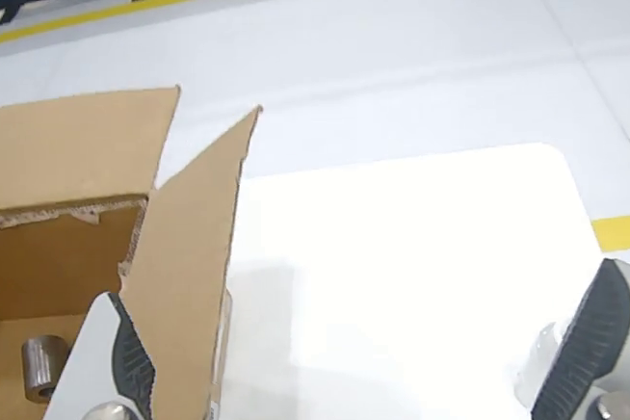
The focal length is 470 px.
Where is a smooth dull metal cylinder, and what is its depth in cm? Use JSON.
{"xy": [43, 357], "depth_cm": 41.8}
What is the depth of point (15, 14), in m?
2.189
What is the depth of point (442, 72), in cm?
159.4
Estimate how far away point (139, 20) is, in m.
2.026
